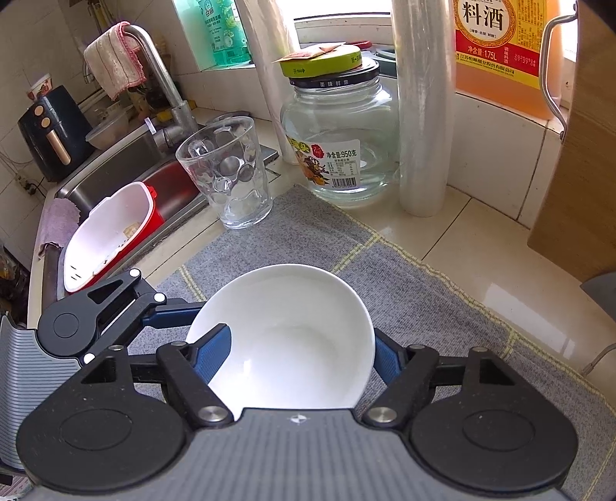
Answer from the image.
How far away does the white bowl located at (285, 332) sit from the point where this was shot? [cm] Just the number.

16.5

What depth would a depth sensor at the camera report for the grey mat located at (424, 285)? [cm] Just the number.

20.7

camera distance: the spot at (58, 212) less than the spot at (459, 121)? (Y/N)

N.

